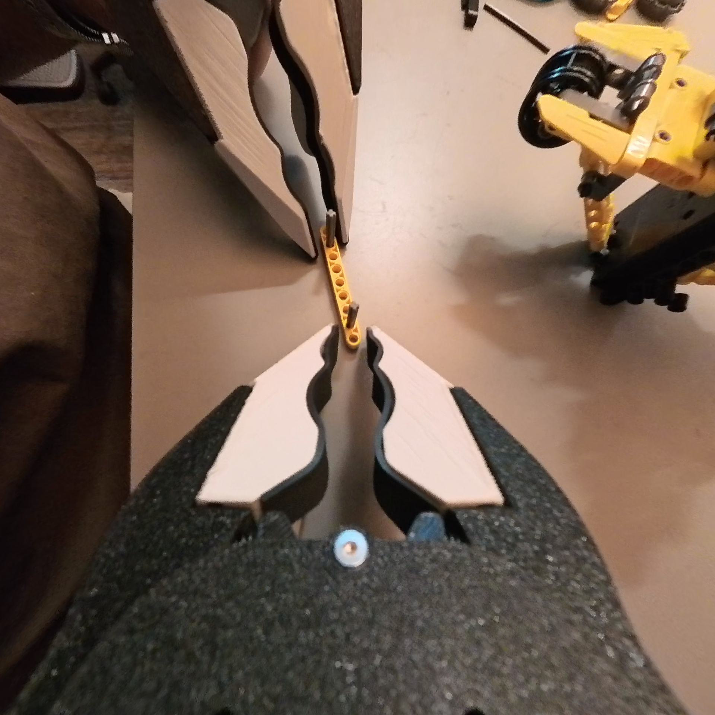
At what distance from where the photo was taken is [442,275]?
0.18 meters

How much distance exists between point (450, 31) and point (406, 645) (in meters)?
0.35

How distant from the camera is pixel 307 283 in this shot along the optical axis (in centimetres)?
16.7

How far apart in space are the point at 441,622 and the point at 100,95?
1.62m

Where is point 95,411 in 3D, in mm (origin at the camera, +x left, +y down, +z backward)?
(132, 27, -151)

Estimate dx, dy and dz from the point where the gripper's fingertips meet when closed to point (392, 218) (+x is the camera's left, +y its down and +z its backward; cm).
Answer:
(-2.1, -7.1, -3.1)

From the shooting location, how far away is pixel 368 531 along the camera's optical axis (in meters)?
0.14

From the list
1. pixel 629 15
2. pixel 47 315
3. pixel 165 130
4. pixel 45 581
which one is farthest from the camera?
pixel 629 15

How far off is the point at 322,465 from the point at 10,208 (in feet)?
0.57

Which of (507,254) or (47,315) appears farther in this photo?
(507,254)

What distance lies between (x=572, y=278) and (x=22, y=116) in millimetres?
323

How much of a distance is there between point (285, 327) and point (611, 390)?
0.606ft

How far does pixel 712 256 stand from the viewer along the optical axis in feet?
0.43

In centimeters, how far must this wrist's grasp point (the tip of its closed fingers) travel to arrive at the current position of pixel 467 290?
7.3

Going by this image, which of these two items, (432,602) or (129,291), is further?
(129,291)

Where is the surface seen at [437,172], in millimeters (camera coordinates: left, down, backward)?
(-53, -121, -196)

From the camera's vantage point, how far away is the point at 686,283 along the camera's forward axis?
170 millimetres

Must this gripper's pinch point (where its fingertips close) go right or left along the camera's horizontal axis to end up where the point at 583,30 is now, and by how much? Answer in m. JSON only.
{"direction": "right", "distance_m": 0.100}

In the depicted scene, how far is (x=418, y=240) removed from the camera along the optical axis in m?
0.18

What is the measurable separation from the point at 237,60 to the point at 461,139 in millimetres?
152

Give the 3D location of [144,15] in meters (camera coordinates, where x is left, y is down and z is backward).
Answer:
(0.073, -0.117, -0.103)

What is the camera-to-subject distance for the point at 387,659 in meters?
0.04

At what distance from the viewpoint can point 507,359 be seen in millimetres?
168

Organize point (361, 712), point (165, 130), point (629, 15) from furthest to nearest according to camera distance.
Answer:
point (629, 15), point (165, 130), point (361, 712)

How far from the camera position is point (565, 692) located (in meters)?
0.04

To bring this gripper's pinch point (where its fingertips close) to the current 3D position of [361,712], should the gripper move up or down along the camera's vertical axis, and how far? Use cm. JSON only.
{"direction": "down", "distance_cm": 5.8}

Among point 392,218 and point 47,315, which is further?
point 392,218
